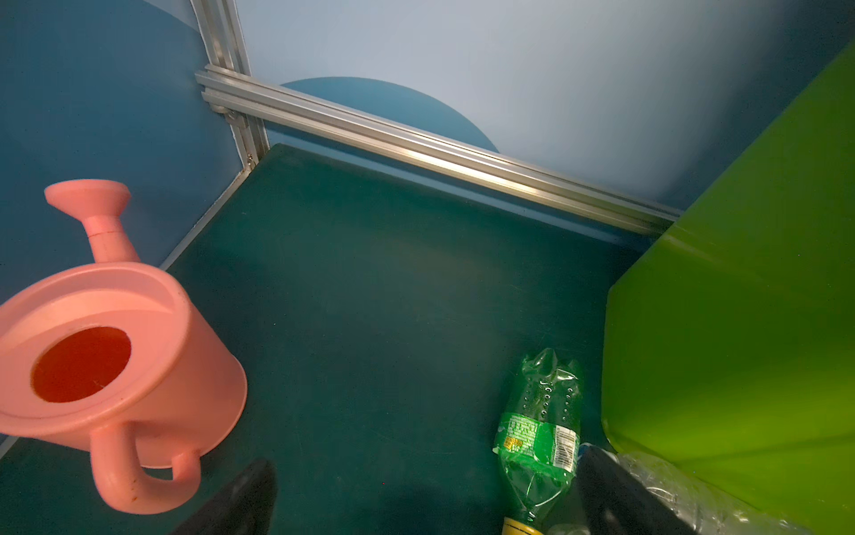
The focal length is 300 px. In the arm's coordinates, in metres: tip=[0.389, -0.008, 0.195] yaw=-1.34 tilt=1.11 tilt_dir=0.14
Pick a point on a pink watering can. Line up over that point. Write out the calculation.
Pink watering can: at (123, 381)
Spot straight below the gripper: (373, 506)
Error right in the picture ≈ -0.138 m
Error up in the picture ≈ 0.043 m
Picture right, in the arm's axes = (cos(yaw), sin(yaw)) = (cos(-1.34), sin(-1.34)) = (0.229, -0.973)
Picture up, in the arm's axes = (-sin(yaw), cos(yaw)) = (0.973, 0.229)
Move = error right * picture right + error up * picture up = -0.138 * (0.229, -0.973) + 0.043 * (0.973, 0.229) = (0.010, 0.144) m
Goal = tip + move = (0.389, -0.008) + (0.010, 0.144) = (0.399, 0.136) m
Length of the move = sqrt(0.010^2 + 0.144^2) = 0.144 m
Lined up before moving (within 0.02 m)? 0.144 >= 0.02, so no
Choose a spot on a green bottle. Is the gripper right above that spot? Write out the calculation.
Green bottle: at (535, 446)
Spot straight below the gripper: (373, 506)
Error right in the picture ≈ 0.130 m
Error up in the picture ≈ 0.038 m
Picture right, in the arm's axes = (cos(yaw), sin(yaw)) = (cos(-1.34), sin(-1.34)) = (0.229, -0.973)
Picture up, in the arm's axes = (-sin(yaw), cos(yaw)) = (0.973, 0.229)
Move = error right * picture right + error up * picture up = 0.130 * (0.229, -0.973) + 0.038 * (0.973, 0.229) = (0.067, -0.118) m
Goal = tip + move = (0.389, -0.008) + (0.067, -0.118) = (0.456, -0.126) m
Length of the move = sqrt(0.067^2 + (-0.118)^2) = 0.136 m
Lined up (within 0.02 m)? 0.136 >= 0.02, so no
